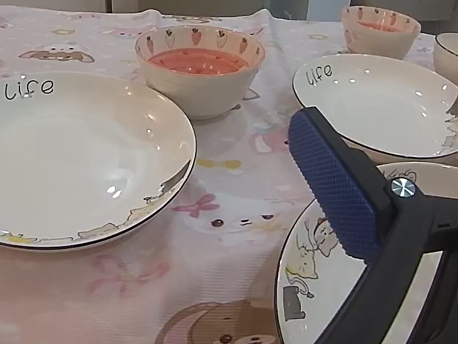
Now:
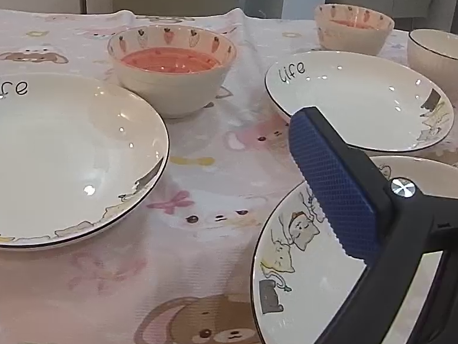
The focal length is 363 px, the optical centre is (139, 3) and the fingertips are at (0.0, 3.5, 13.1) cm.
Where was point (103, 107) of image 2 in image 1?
[129, 107]
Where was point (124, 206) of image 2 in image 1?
[150, 209]
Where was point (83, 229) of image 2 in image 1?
[108, 231]
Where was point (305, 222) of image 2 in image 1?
[329, 228]
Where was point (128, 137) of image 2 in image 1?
[155, 139]
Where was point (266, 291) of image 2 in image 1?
[289, 297]
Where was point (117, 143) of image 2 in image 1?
[143, 145]
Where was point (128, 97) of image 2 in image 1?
[155, 98]
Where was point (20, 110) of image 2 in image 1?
[44, 109]
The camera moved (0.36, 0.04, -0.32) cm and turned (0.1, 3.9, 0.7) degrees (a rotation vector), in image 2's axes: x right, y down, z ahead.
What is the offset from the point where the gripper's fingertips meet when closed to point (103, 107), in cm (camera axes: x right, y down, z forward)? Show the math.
Match in image 1: (129, 107)
Lens distortion: small
Corrected for the turn = (129, 107) rotated by (-0.1, -3.9, -0.7) degrees = (105, 108)
Disparity in x = 105 - 103 = 2 px, too small to triangulate
Depth ≈ 30.0 cm
Right of the camera ≈ -3.0 cm
Down from the camera ≈ 8.8 cm
Offset = (right, down, depth) - fingertips = (-3.0, 8.8, 30.0) - (0.0, 3.5, 13.1) = (-3.0, 5.3, 16.9) cm
Is that point where the fingertips would close? no
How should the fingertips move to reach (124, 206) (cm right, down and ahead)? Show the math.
Match in image 1: (150, 209)
Lens distortion: too large to triangulate
Depth ≈ 18.3 cm
Right of the camera ≈ -0.8 cm
Down from the camera ≈ 11.5 cm
Offset = (right, down, depth) - fingertips = (-0.8, 11.5, 18.3) - (0.0, 3.5, 13.1) = (-0.8, 8.0, 5.2) cm
Is that point where the fingertips would close? no
